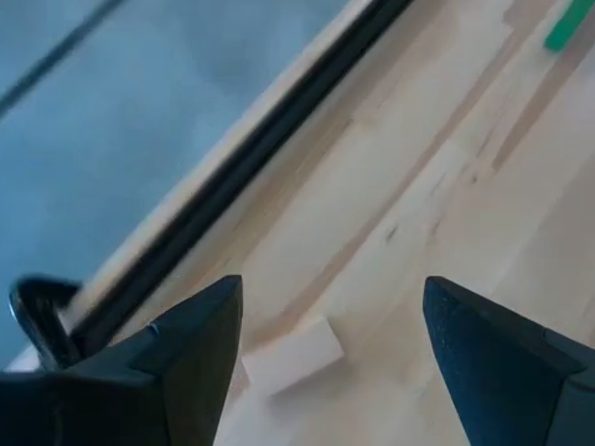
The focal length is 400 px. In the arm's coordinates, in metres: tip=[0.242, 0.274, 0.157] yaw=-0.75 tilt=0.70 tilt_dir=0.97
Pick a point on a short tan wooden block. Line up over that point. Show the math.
Short tan wooden block: pixel (291, 354)
Spot straight below the gripper: (352, 338)
Gap right in the picture ≈ -0.038 m
Gap up in the picture ≈ -0.011 m
Picture right, in the arm's axes = (cos(yaw), sin(yaw)) = (cos(-0.75), sin(-0.75)) = (0.732, -0.682)
Picture up, in the arm's axes = (-sin(yaw), cos(yaw)) = (0.682, 0.732)
Move = gap right × picture right + gap up × picture up = -0.038 × (0.732, -0.682) + (-0.011) × (0.682, 0.732) = (-0.035, 0.018) m
New position = tip + move = (0.242, 0.274) + (-0.035, 0.018) = (0.207, 0.292) m
Length of the move = √((-0.035)² + 0.018²) = 0.039 m
Lined up before the move (within 0.02 m)? 0.039 ≥ 0.02, so no
